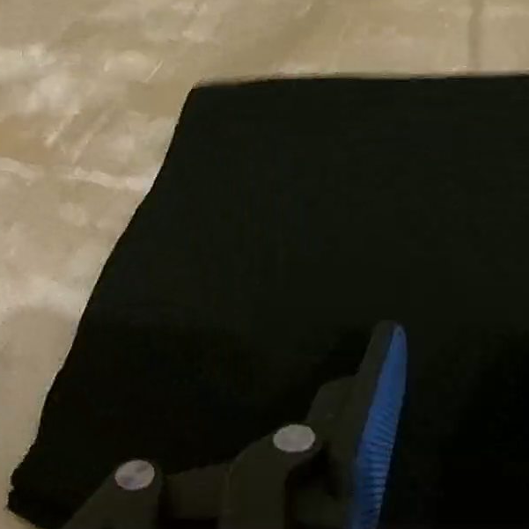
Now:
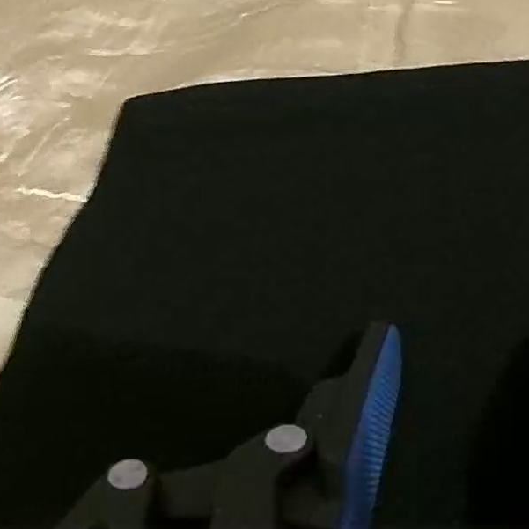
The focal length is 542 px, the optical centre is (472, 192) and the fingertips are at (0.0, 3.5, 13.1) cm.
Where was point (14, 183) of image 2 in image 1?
[68, 166]
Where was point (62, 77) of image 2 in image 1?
[116, 59]
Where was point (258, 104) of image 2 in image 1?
[333, 100]
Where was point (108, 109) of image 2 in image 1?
[169, 95]
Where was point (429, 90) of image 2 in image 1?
[497, 95]
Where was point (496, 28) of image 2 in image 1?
out of view
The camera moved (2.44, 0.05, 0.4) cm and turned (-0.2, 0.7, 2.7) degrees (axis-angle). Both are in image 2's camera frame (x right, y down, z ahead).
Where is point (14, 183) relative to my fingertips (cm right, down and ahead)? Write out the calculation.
Same point in image 1: (68, 166)
Lens distortion: too large to triangulate
Depth ≈ 15.2 cm
Right of the camera ≈ -17.5 cm
Down from the camera ≈ -0.4 cm
From the fingertips = (right, down, depth) - fingertips = (-17.5, -0.4, 15.2) - (0.0, 3.5, 13.1) = (-17.5, -3.9, 2.1) cm
Between the fingers? no
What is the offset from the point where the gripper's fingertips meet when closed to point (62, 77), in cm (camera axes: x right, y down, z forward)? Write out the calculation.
Same point in image 1: (116, 59)
Lens distortion: too large to triangulate
Depth ≈ 19.8 cm
Right of the camera ≈ -19.3 cm
Down from the camera ≈ -5.5 cm
From the fingertips = (right, down, depth) - fingertips = (-19.3, -5.5, 19.8) - (0.0, 3.5, 13.1) = (-19.3, -9.0, 6.7) cm
Between the fingers? no
